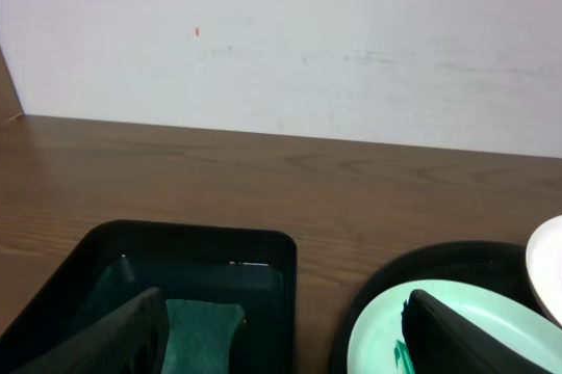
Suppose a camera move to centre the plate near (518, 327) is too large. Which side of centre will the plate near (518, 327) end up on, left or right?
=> left
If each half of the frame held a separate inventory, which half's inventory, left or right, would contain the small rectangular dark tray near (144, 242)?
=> left
